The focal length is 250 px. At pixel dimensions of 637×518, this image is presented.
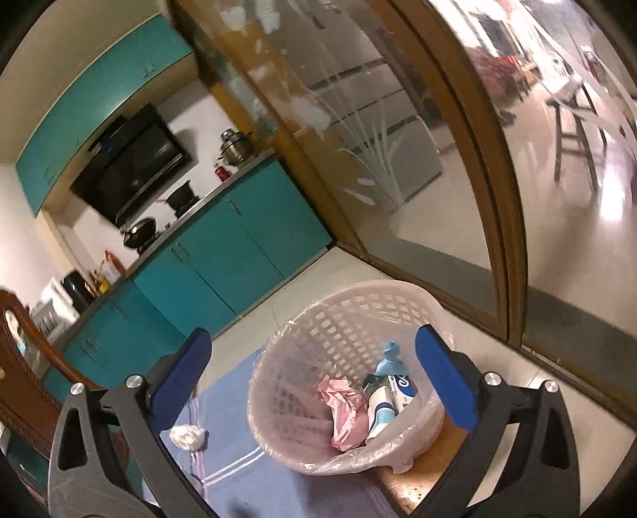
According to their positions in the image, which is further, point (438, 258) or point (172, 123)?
point (172, 123)

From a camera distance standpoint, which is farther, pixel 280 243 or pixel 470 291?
pixel 280 243

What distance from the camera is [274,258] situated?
1595mm

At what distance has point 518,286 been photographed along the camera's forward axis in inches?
15.15

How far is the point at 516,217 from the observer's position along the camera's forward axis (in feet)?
1.01

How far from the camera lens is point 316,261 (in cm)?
169.9

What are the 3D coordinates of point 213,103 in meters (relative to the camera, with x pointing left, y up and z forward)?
(0.843, 1.291, 1.611)

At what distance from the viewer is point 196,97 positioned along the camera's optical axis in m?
1.55

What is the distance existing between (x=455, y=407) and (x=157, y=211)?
6.645 ft

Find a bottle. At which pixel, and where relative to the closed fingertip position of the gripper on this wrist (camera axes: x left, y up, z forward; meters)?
(382,406), offset (-0.102, -0.190, 0.189)

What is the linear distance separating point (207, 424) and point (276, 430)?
21.1 cm

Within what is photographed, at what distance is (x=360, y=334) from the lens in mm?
394

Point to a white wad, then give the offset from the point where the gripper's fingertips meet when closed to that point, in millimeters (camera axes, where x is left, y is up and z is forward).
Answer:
(187, 436), offset (226, -276, 174)

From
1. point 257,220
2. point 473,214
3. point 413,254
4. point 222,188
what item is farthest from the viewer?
point 257,220

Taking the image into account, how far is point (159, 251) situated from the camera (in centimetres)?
133.5

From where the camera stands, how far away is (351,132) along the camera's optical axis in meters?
0.61

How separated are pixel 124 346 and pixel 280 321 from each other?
0.90 meters

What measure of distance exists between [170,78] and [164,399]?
210.0 cm

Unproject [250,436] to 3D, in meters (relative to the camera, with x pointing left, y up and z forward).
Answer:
(0.098, -0.270, 0.291)
